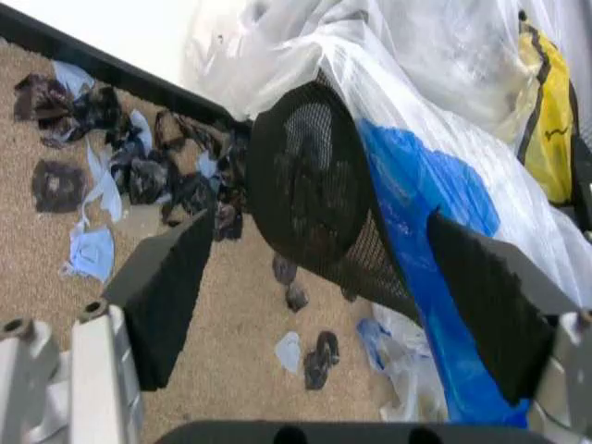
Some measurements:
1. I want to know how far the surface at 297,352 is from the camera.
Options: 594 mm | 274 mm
594 mm
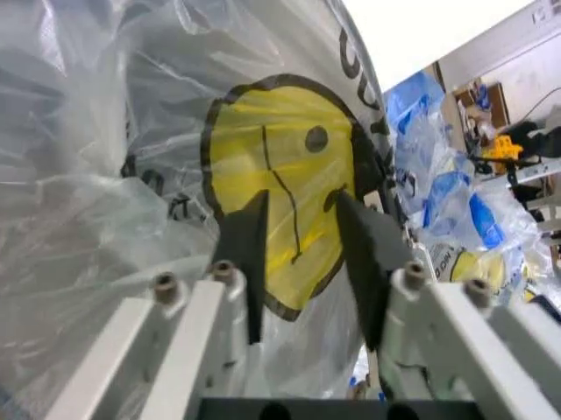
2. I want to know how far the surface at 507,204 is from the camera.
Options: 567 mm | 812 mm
812 mm
